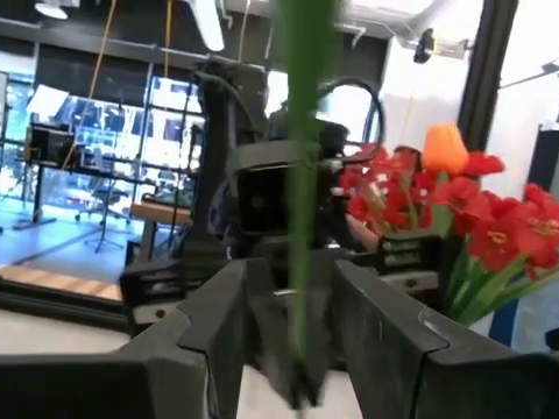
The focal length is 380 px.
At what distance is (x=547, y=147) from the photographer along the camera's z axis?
2.659 m

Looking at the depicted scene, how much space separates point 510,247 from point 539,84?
381.9 cm

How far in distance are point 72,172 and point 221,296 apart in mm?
4172

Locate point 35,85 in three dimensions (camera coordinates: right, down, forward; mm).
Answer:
(-2644, -1344, 3892)

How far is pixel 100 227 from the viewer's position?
13.381 feet

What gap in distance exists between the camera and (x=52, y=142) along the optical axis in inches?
139.12

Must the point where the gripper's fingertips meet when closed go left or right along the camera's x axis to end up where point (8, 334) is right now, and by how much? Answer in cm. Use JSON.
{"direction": "left", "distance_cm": 36.4}

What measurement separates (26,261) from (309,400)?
337.5 cm

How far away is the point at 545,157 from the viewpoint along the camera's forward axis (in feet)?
8.740

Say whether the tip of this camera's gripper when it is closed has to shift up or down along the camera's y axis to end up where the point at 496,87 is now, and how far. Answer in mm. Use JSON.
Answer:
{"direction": "up", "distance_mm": 185}

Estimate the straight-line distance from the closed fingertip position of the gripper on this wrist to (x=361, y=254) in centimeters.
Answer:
12.4

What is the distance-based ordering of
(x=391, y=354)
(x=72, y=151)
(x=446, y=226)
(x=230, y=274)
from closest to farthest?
(x=391, y=354), (x=230, y=274), (x=446, y=226), (x=72, y=151)

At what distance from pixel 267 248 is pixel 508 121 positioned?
370.4cm

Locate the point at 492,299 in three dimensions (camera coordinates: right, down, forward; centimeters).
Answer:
(15.1, 6.4, 27.7)

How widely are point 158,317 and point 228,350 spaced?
155mm

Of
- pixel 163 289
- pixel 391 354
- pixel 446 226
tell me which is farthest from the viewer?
pixel 446 226

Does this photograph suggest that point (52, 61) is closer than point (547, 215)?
No

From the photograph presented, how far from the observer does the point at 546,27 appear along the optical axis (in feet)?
10.710

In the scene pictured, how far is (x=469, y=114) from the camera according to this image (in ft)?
1.751

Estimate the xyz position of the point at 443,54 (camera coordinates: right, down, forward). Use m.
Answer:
(1.574, -1.504, 3.756)

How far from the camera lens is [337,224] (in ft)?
0.812

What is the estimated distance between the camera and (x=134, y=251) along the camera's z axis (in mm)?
2427

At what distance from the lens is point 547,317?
7.981ft

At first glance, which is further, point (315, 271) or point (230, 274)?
point (315, 271)

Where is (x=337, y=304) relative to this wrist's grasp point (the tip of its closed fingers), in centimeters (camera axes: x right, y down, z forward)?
(1.2, 0.4, -1.1)

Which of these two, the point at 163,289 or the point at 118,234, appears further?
the point at 118,234

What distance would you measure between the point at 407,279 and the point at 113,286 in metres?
0.636
